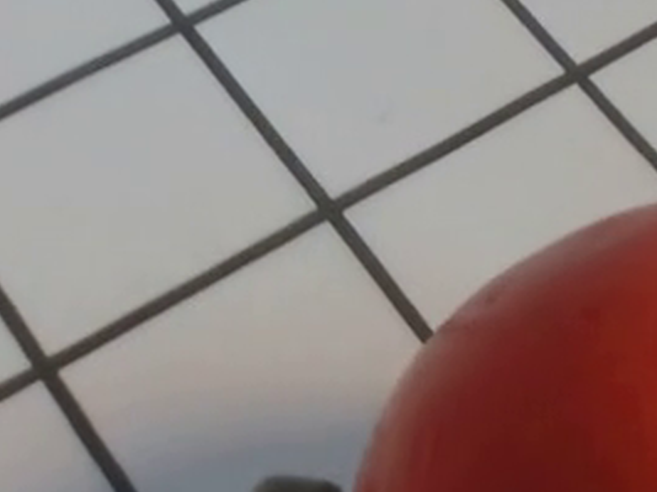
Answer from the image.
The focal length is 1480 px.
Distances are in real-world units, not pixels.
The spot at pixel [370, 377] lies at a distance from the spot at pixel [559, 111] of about 0.051 metres.
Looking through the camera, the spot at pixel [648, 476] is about 0.105 metres away.
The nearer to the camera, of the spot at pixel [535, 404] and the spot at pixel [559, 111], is the spot at pixel [535, 404].
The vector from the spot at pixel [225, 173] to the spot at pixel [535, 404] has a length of 0.104 metres.
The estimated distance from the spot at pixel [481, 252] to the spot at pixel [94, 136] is 0.057 metres.
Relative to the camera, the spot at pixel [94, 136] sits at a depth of 0.210 metres.
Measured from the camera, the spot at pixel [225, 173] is 0.209 metres away.
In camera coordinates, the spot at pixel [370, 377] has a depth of 0.197 metres.
